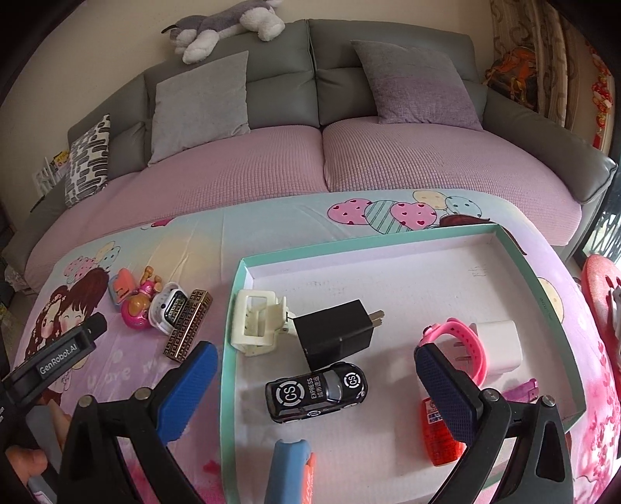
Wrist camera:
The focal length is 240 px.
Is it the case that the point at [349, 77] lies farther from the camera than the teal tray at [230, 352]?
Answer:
yep
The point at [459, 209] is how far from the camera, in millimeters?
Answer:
282 millimeters
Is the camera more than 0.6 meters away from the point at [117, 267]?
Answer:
nope
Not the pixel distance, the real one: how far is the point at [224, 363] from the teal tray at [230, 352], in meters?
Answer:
0.014 meters
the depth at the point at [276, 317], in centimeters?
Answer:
18.5 centimeters
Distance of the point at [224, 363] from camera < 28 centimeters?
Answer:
yep
